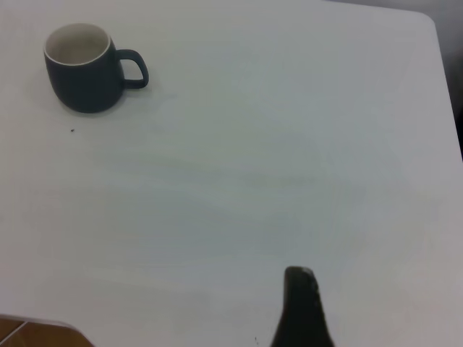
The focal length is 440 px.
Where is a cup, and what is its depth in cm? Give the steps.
Location: (82, 58)
Edges: (68, 25), (114, 102)
Size in pixels = √((114 − 68)² + (102 − 25)²) = 90 px
Physical size ≈ 11.1 cm
Distance from the camera = focal length × physical size / size in pixels = 440 × 11.1 / 90 = 54.3 cm
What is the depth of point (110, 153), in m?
0.57
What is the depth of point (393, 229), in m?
0.53
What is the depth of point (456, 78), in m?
0.85
